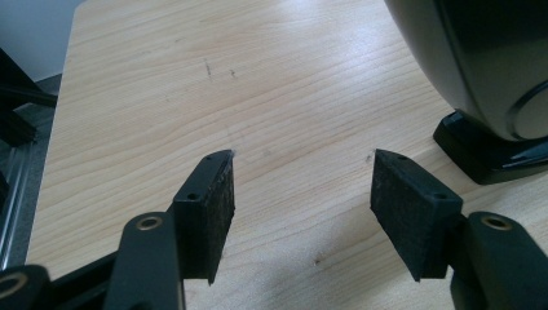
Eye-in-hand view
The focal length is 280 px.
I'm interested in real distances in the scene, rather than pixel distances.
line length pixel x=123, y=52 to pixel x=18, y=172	110 centimeters
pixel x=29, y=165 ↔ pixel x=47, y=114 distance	29 centimeters
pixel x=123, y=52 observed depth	31 centimeters
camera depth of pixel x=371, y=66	24 centimeters
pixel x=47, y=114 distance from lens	124 centimeters
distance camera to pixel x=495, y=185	16 centimeters
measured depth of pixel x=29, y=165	107 centimeters
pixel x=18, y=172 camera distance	105 centimeters
